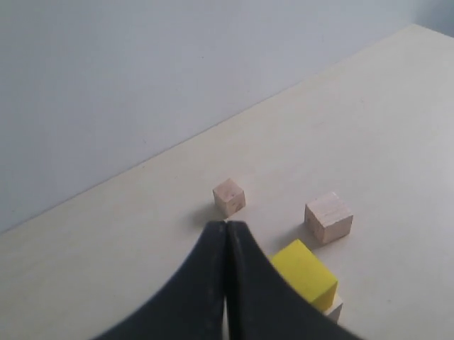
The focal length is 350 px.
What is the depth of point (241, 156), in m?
0.688
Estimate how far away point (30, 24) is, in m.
0.467
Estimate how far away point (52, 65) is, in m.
0.511
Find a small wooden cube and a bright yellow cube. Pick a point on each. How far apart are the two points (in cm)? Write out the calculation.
Small wooden cube: at (328, 217), depth ≈ 51.0 cm
Bright yellow cube: at (296, 265), depth ≈ 36.6 cm
Difference across the image ≈ 7.9 cm
Depth difference = 51.0 − 36.6 = 14.4 cm
Distance = √(difference across the image² + depth difference²) = √(7.9² + 14.4²) = 16.4 cm
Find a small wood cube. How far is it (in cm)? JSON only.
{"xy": [333, 312], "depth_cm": 39.8}
